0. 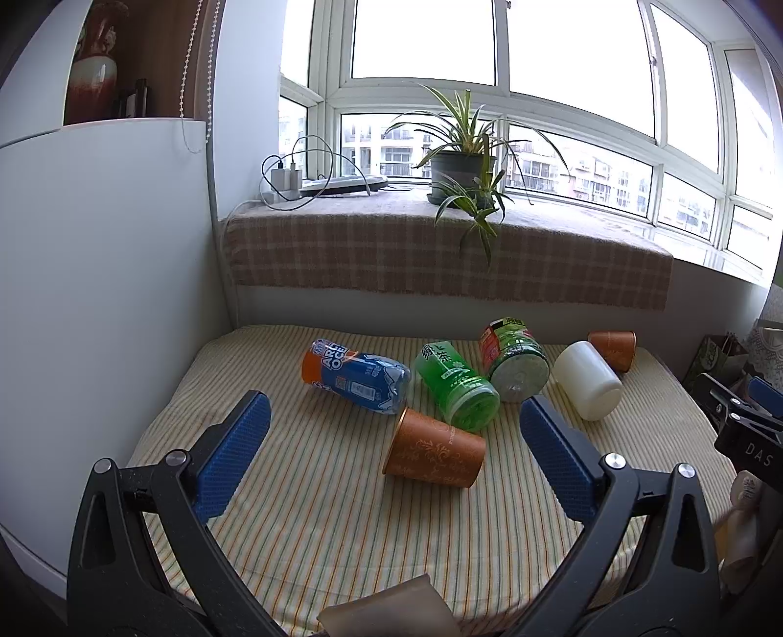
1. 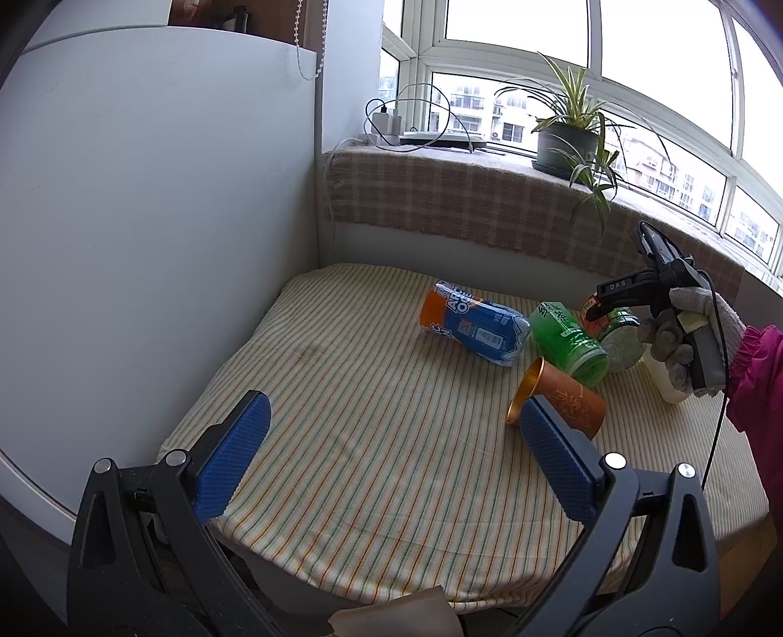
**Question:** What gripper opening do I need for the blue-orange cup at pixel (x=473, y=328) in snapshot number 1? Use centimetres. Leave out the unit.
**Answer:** 5.5

